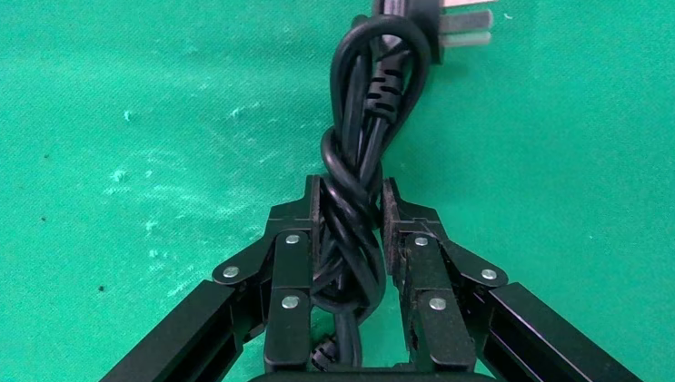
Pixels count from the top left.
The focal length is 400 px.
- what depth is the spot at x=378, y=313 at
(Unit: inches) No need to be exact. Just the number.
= 7
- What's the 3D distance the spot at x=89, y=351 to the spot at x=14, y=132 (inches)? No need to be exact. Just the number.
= 4
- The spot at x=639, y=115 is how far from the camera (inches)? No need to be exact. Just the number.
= 6
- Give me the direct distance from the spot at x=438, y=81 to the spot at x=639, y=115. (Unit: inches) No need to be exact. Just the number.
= 3
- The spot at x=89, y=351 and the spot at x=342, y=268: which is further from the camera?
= spot at x=89, y=351
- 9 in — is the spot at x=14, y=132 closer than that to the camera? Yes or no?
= yes
